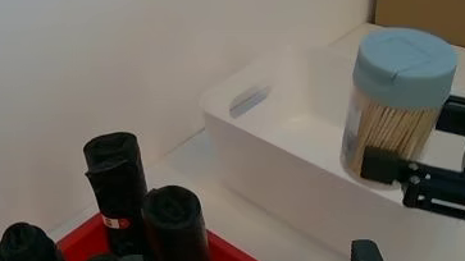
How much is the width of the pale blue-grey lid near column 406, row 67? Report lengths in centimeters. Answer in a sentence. In reality, the pale blue-grey lid near column 406, row 67 is 4.8 centimeters wide.
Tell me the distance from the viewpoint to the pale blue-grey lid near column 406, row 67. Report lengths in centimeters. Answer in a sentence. The camera is separated from the pale blue-grey lid near column 406, row 67 by 25.1 centimeters.
